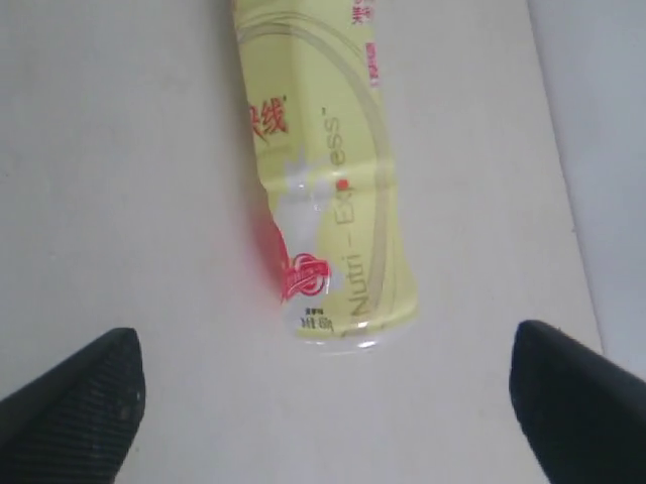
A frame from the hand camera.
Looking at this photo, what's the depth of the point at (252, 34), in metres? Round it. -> Around 0.21 m.
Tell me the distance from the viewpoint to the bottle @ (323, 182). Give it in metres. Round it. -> It's about 0.21 m away.
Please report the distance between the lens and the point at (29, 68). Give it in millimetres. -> Maybe 222 mm.
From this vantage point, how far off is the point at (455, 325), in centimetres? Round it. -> 30 cm from the camera.
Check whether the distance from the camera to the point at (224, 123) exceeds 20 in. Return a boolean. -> False
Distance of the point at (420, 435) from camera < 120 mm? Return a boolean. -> False
